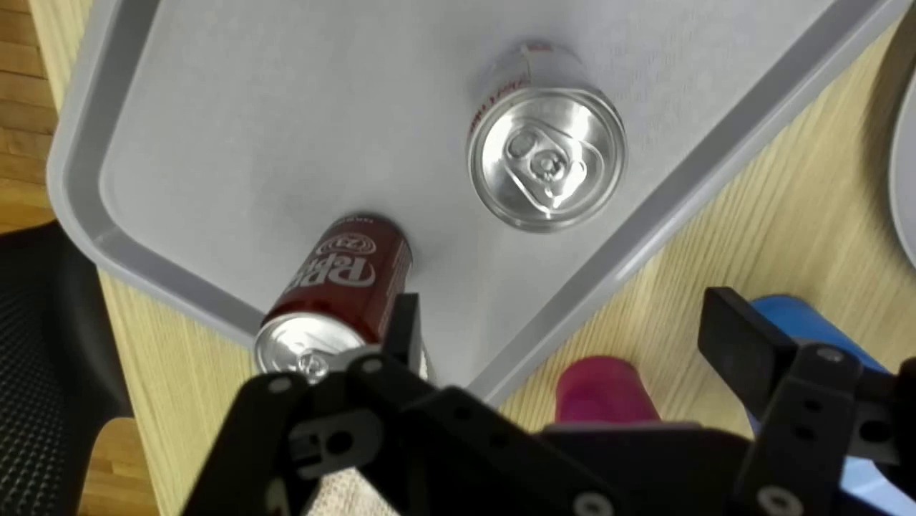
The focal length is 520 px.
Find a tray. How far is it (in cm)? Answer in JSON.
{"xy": [265, 115], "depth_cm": 28.5}
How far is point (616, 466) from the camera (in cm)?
8.4
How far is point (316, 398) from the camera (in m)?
0.110
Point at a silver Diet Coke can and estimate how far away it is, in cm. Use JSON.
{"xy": [545, 138], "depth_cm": 17.4}
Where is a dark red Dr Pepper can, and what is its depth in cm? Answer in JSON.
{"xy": [329, 316], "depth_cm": 21.9}
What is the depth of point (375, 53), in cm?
26.6
